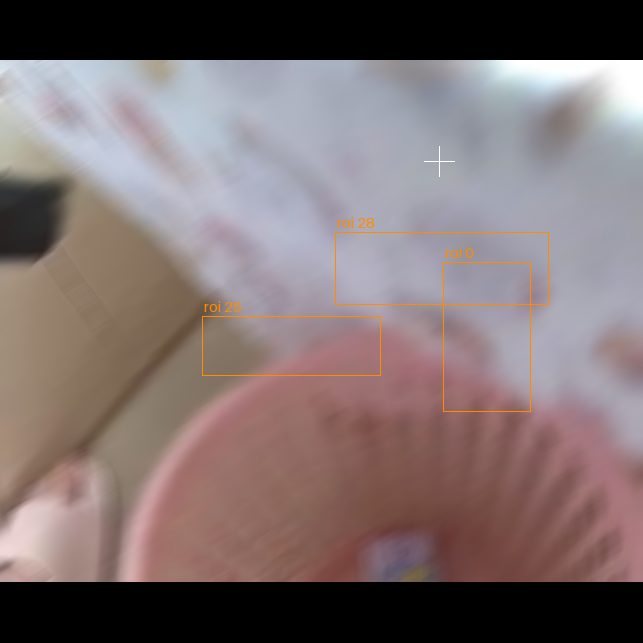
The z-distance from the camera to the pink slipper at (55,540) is 45.0 cm.
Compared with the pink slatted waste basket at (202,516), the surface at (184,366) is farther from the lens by 29.4 cm.
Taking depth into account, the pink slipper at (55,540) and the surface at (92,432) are 13.7 cm apart.
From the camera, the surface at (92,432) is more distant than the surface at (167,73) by 44.0 cm.
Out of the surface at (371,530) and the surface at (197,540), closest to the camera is the surface at (197,540).
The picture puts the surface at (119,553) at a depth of 49.0 cm.
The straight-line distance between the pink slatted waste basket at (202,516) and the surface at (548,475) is 18.7 cm.
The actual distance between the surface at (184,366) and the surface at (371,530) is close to 27.1 cm.
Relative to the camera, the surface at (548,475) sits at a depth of 29.0 cm.
